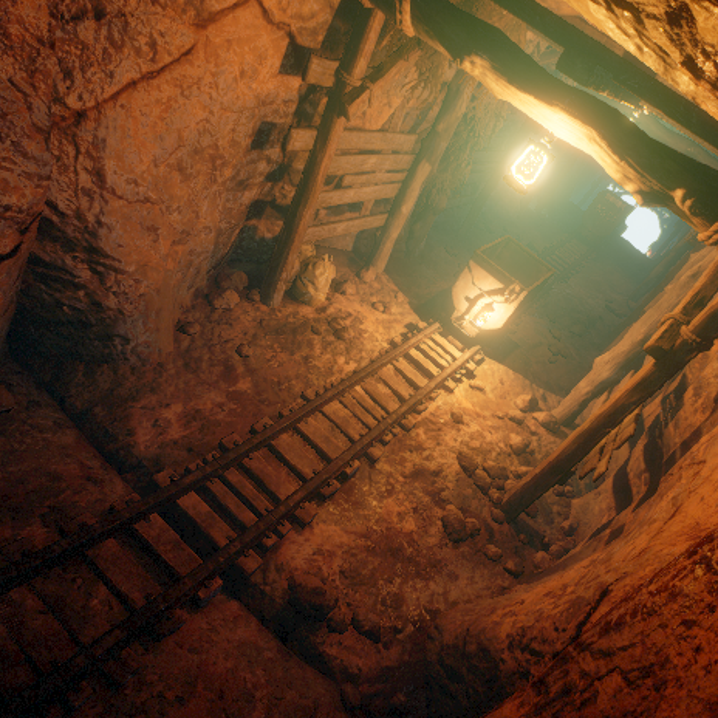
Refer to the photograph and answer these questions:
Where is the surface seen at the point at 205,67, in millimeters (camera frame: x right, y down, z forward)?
(-1256, -2419, 4389)

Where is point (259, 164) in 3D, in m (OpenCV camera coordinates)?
(-1.13, -2.25, 6.02)

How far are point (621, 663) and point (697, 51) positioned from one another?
9.23ft

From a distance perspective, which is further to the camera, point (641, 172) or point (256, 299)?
point (256, 299)

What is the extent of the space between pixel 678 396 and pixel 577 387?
206cm

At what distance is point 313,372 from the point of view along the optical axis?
6.28 m

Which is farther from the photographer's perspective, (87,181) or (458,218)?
(458,218)

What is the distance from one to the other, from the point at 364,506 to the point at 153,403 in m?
2.37

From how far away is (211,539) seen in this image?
414cm

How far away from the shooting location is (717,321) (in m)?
3.80

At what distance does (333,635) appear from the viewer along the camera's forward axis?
407 cm

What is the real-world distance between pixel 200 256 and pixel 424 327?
355 centimetres

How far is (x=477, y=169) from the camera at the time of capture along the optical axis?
10.2 m

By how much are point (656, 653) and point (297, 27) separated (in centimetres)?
559

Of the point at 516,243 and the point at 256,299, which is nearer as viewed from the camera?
the point at 256,299

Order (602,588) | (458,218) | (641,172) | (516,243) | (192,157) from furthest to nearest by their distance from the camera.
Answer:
(458,218), (516,243), (192,157), (641,172), (602,588)

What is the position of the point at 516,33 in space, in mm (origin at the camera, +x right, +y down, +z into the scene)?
(1523, -3108, 4772)

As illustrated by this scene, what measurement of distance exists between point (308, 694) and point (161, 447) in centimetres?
251

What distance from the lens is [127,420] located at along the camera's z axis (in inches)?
193

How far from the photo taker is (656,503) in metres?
3.88

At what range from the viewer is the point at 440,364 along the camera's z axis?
746 cm

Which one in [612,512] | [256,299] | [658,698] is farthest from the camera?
[256,299]

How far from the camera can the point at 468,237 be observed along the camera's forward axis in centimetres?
1201
